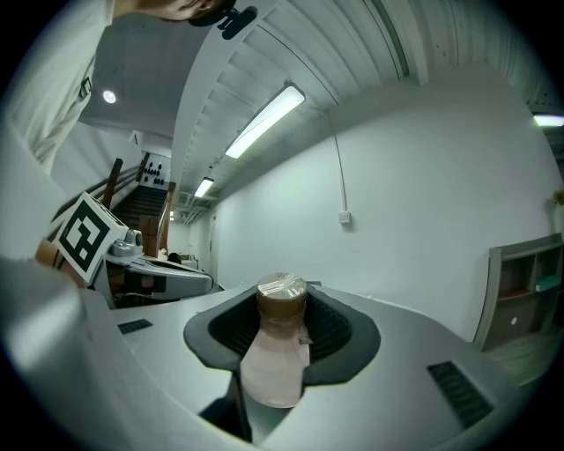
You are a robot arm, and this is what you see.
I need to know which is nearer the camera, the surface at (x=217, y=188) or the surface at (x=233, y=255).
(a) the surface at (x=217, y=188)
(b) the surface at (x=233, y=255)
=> (b)
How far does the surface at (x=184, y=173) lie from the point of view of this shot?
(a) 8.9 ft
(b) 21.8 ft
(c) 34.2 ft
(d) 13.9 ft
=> (a)
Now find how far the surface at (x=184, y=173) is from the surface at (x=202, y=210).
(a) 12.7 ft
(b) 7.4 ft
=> (b)
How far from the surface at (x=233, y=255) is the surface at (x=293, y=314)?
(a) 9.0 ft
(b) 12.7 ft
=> (a)
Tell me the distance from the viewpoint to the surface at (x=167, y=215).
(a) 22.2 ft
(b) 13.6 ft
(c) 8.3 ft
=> (c)
